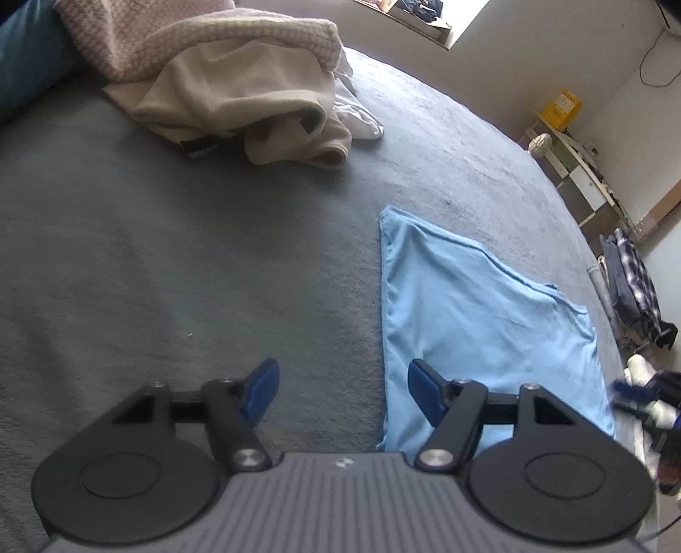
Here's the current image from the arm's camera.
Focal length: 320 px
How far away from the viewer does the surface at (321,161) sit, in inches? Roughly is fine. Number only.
13
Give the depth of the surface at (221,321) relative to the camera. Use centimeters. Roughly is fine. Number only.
20
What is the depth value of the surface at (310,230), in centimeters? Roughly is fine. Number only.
28
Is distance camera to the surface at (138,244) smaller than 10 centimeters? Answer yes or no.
No
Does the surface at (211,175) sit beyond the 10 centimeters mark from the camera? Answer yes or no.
Yes
